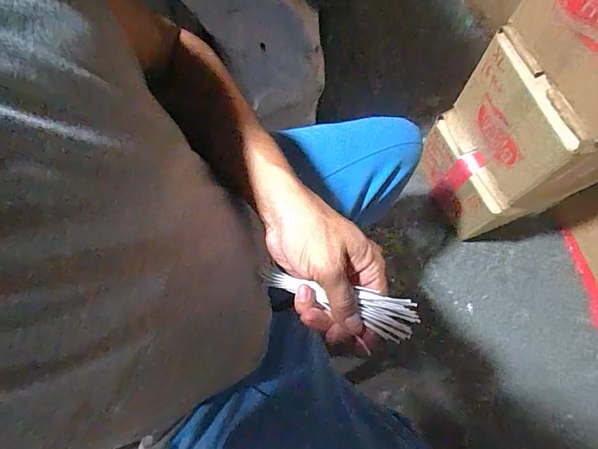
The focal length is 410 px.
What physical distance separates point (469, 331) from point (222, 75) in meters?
0.891

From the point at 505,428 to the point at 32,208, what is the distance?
1.052m

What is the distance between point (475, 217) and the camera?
93.8 cm

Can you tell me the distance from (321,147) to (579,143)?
0.398m

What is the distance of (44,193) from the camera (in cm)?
19.9

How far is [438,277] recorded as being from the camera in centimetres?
104.9

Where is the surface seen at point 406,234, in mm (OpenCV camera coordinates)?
(284, 27, 1077)

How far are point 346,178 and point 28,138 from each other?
47.3 centimetres

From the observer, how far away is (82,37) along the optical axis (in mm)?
227

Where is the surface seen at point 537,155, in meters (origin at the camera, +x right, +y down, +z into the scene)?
(0.414, -0.119, 0.708)

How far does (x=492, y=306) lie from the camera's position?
3.386 feet

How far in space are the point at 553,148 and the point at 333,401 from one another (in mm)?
533

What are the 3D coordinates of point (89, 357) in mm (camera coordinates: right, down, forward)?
(-115, 73, 225)

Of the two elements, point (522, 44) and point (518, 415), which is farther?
point (518, 415)

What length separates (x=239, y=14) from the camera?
64.9 cm

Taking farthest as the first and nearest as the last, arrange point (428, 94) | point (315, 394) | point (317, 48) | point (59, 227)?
point (428, 94)
point (317, 48)
point (315, 394)
point (59, 227)

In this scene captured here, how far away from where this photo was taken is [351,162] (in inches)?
24.29

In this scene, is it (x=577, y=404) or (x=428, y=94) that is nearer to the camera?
(x=577, y=404)

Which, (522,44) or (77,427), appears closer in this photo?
(77,427)

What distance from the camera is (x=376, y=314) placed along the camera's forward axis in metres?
0.337

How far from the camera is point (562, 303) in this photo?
1018 millimetres

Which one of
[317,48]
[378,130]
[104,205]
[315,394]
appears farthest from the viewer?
[317,48]

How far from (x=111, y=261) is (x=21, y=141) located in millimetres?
78
